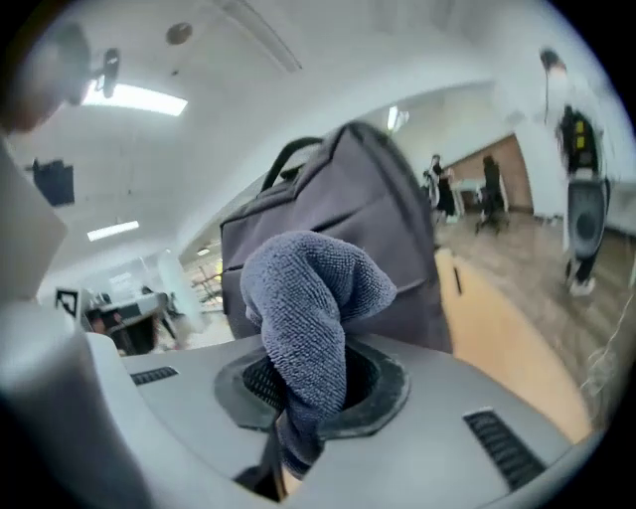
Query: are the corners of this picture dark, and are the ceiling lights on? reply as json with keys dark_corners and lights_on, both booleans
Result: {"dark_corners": true, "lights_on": true}
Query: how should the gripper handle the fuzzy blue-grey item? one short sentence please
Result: pinch a thick fold of it firmly and lift slowly so it doesn't snag or slip.
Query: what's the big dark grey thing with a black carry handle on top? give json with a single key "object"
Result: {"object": "bag"}
Query: Depth of the spot at (348, 229) from the viewer, in cm?
Result: From the lens, the spot at (348, 229) is about 11.1 cm away.
